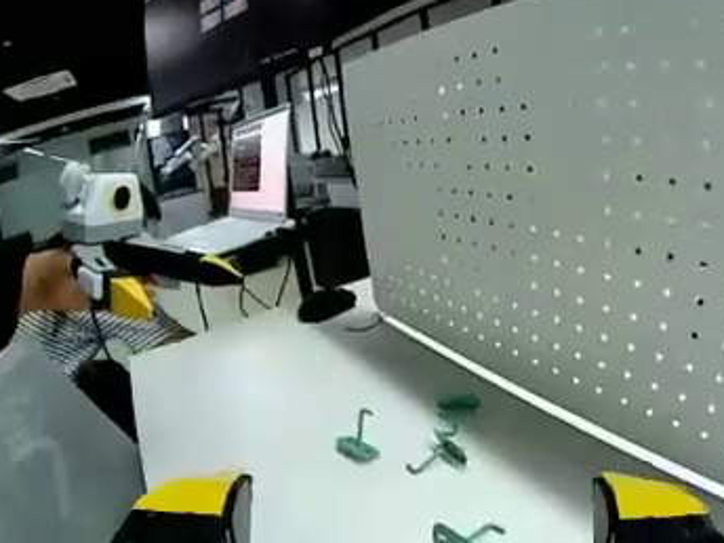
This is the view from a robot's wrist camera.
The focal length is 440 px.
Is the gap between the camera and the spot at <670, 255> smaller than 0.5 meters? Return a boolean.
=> True
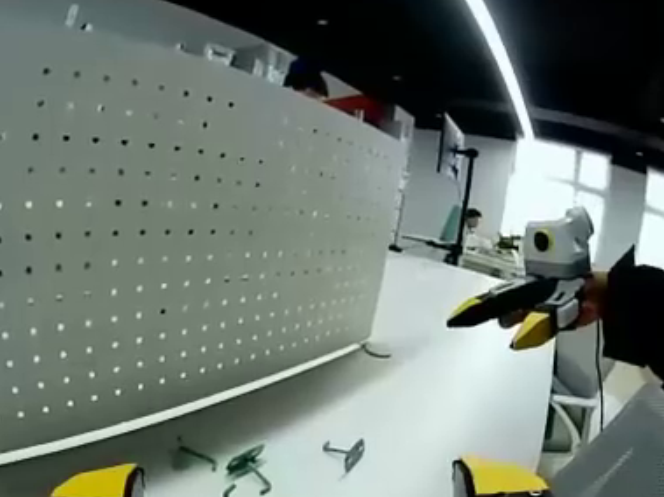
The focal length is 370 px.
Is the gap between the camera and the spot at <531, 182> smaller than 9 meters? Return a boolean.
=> True
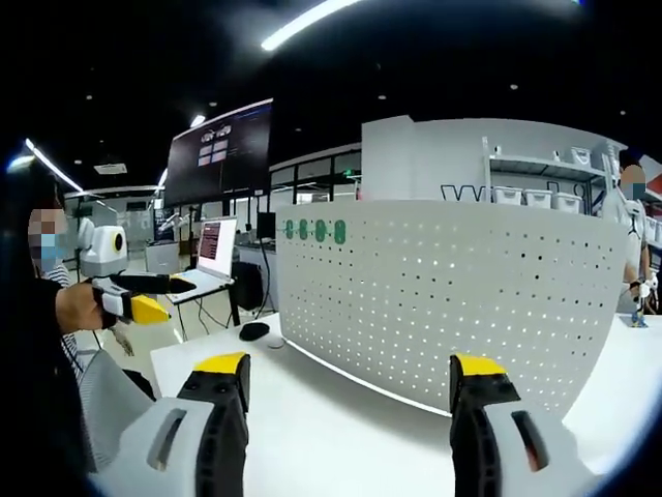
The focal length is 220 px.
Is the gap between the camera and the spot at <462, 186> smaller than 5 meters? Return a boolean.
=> True
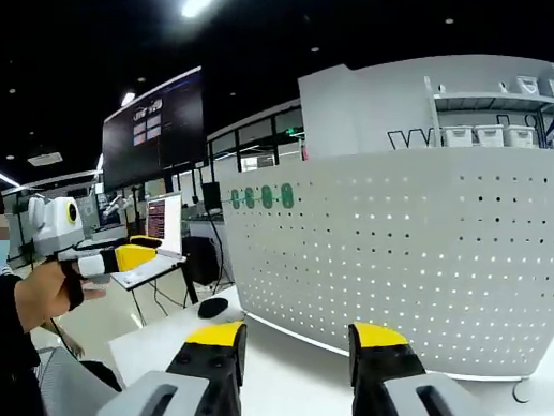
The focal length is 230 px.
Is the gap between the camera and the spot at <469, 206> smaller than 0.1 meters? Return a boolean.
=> False
